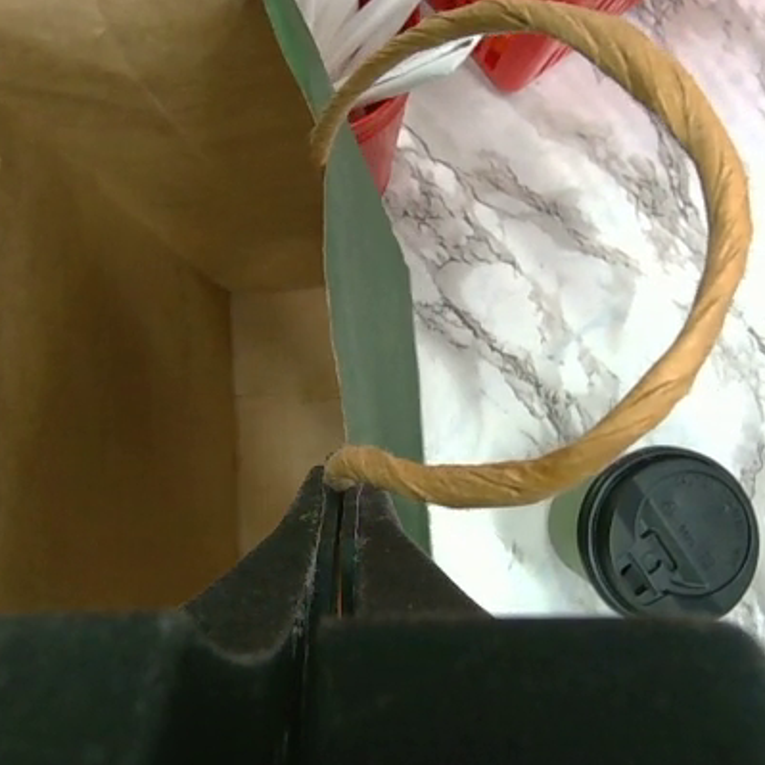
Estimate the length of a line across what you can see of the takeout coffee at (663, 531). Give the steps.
Physical size ≈ 8.7 cm
Opposite edges: (576, 528), (758, 535)
Apparent size = √((758 − 576)² + (535 − 528)²) = 182 px
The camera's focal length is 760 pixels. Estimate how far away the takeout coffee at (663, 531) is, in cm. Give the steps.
Depth = focal length × physical size / apparent size = 760 × 8.7 / 182 = 36.3 cm
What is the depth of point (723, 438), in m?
0.49
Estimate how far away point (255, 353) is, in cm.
41.3
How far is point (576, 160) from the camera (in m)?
0.50
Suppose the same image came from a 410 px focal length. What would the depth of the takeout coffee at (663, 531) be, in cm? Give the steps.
Depth = focal length × physical size / apparent size = 410 × 8.7 / 182 = 19.6 cm
